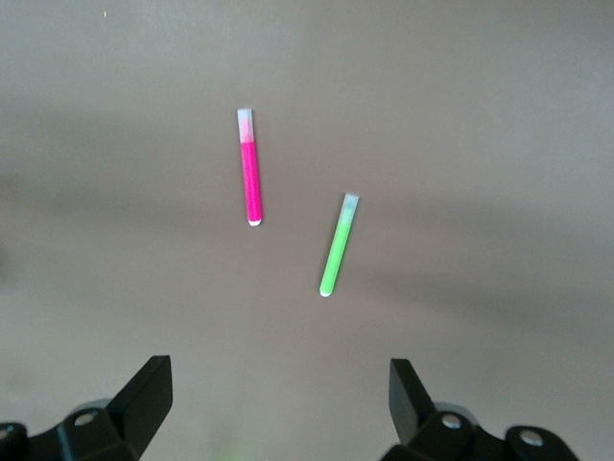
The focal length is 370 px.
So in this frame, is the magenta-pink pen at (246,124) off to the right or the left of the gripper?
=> left
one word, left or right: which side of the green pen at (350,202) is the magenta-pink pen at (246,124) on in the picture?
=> left
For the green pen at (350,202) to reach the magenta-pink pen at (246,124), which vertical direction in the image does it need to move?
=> up
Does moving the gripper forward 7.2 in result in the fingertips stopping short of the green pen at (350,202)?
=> yes
